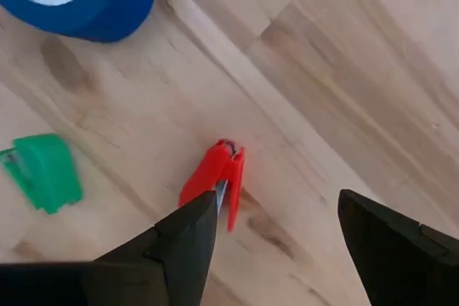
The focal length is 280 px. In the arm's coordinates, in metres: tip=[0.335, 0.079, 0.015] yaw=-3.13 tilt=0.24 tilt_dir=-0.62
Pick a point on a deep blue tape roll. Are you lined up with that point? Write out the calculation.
Deep blue tape roll: at (96, 20)
Spot straight below the gripper: (287, 182)
Error right in the image ≈ -0.073 m
Error up in the image ≈ 0.069 m
Image right, in the arm's axes = (cos(yaw), sin(yaw)) = (cos(-3.13), sin(-3.13)) = (-1.000, -0.012)
Image up, in the arm's axes = (-sin(yaw), cos(yaw)) = (0.012, -1.000)
Move = error right × image right + error up × image up = -0.073 × (-1.000, -0.012) + 0.069 × (0.012, -1.000) = (0.074, -0.068) m
Goal = tip + move = (0.335, 0.079) + (0.074, -0.068) = (0.409, 0.011) m
Length of the move = √(0.074² + (-0.068)²) = 0.100 m
Lined up (within 0.02 m)? 0.100 ≥ 0.02, so no
